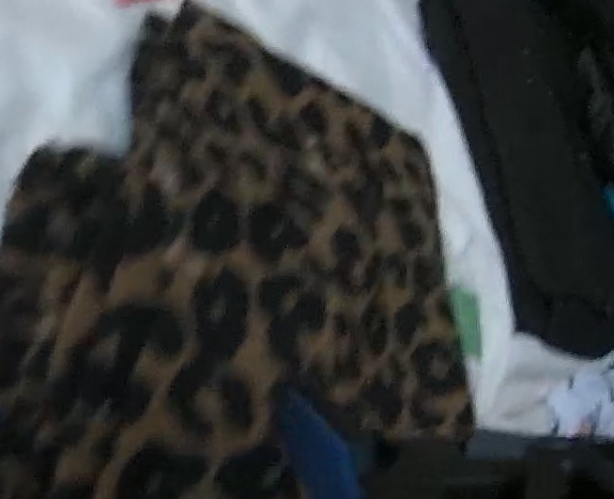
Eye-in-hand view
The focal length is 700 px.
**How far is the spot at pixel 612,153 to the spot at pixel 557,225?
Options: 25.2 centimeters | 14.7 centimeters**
14.7 centimeters

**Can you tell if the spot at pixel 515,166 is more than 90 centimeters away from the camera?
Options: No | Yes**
No

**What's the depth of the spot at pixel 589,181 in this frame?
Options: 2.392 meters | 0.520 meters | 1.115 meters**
0.520 meters

